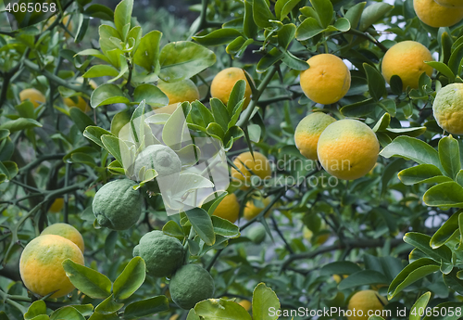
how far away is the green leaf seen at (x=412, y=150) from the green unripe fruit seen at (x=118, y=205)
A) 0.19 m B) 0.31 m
A) 0.19 m
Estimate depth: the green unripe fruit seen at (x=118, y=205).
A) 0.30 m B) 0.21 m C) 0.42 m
C) 0.42 m
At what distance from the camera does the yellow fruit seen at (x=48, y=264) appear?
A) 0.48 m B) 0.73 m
A) 0.48 m
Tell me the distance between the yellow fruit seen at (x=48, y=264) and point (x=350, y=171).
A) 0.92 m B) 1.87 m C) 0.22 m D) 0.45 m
C) 0.22 m
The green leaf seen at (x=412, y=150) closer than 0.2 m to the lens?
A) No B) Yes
A) No
